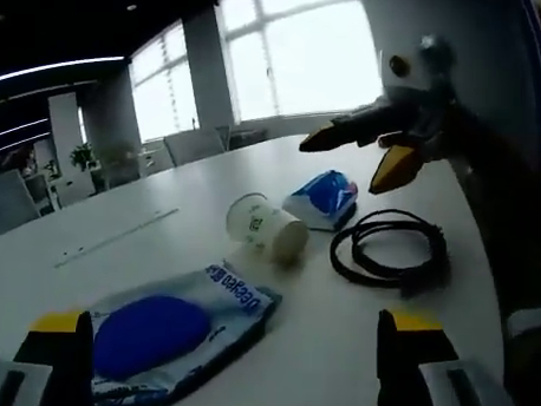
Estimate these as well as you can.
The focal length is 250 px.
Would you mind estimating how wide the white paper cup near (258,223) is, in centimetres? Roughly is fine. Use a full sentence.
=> The real-world width of the white paper cup near (258,223) is close to 5 centimetres.
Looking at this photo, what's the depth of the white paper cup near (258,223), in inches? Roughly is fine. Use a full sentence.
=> The white paper cup near (258,223) lies at roughly 11 inches from the camera.
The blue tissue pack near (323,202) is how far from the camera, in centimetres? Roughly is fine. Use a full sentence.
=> The estimated depth of the blue tissue pack near (323,202) from the camera is 35 centimetres.
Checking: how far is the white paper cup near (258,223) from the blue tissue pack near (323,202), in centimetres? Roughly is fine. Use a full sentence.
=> The 3D distance between the white paper cup near (258,223) and the blue tissue pack near (323,202) comes to 13 centimetres.
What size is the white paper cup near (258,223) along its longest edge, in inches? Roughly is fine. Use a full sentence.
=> The longest measurement of the white paper cup near (258,223) is around 4 inches.
